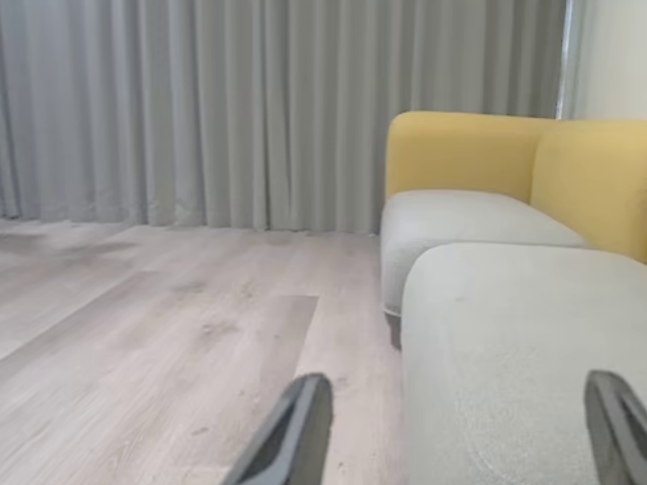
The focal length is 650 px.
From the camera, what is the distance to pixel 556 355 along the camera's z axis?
2.415 ft

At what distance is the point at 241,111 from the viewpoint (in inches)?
141.99

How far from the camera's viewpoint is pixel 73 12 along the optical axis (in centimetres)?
359.0

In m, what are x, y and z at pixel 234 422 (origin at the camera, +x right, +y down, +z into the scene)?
(-0.186, 0.374, 1.370)

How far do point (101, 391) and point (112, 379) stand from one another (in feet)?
0.212

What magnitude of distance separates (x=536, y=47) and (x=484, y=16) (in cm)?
31.2

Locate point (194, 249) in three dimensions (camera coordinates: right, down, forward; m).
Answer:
(-0.570, 0.043, 3.122)

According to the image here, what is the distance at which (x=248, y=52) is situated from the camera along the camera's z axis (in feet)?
11.668

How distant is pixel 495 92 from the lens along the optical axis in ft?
11.472

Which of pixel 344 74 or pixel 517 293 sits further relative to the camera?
pixel 344 74

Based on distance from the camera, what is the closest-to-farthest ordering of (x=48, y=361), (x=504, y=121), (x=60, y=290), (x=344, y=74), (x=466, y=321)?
(x=466, y=321) → (x=48, y=361) → (x=60, y=290) → (x=504, y=121) → (x=344, y=74)

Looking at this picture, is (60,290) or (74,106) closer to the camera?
(60,290)

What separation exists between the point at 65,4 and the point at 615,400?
12.771ft

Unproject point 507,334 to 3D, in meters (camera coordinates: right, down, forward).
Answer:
(0.242, 0.120, 0.834)

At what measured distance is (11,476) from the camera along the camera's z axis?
1.172 m

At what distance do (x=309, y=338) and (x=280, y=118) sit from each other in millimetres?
1945

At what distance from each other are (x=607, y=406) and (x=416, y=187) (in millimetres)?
2727

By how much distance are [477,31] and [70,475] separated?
3.001 metres

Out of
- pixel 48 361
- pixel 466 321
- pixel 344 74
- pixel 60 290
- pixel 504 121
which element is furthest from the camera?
pixel 344 74

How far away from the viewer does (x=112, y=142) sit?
367.8cm

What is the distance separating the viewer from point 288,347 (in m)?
1.818

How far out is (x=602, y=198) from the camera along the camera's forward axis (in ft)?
5.934

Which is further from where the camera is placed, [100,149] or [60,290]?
[100,149]
